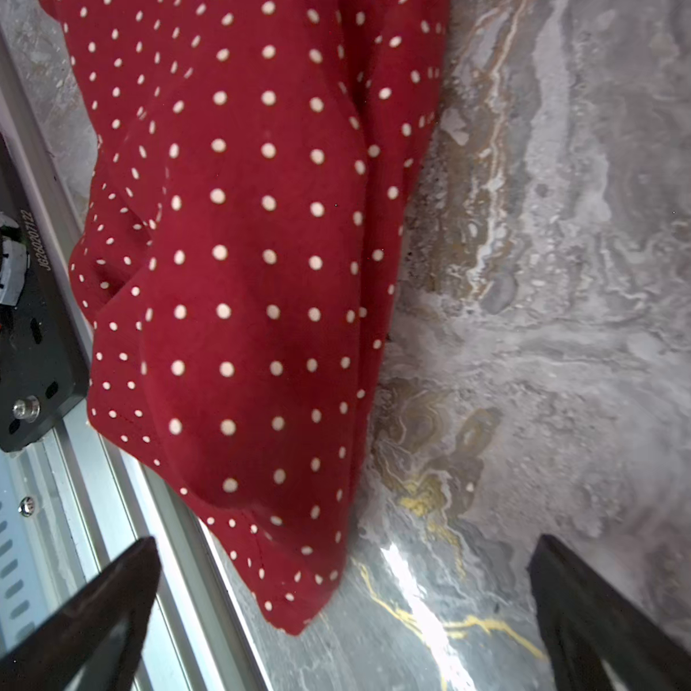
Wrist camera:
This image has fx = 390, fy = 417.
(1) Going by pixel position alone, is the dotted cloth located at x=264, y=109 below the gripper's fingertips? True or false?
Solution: False.
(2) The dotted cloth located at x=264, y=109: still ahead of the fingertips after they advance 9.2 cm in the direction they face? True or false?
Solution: False
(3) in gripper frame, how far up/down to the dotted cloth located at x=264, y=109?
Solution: You'd move 9.3 cm up.
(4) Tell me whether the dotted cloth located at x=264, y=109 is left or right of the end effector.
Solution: The dotted cloth located at x=264, y=109? left.
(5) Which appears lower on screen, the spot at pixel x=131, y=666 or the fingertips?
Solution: In the picture, the spot at pixel x=131, y=666 appears lower than the fingertips.
